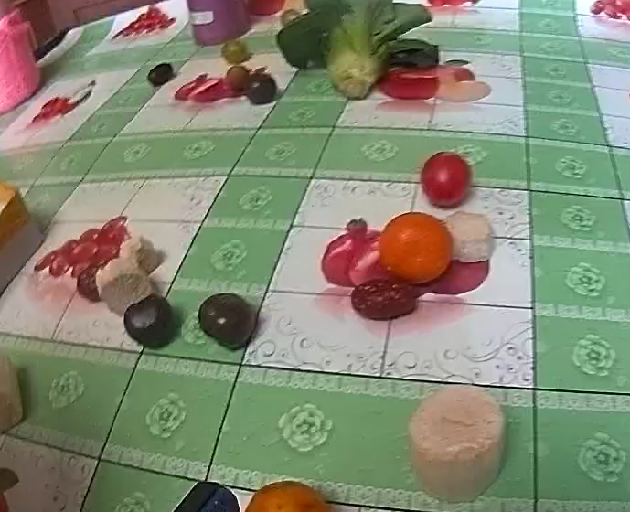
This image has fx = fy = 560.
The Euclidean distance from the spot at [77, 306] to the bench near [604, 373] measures 28.5 cm.
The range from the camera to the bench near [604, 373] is 22.0 cm.
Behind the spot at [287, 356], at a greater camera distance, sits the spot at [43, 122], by 26.3 cm.
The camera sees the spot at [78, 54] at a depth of 66.1 cm.
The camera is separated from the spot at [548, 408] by 21.4 cm.
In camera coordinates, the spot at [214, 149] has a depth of 40.2 cm.
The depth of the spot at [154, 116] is 46.5 cm.
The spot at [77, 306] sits 31.2 cm from the camera.
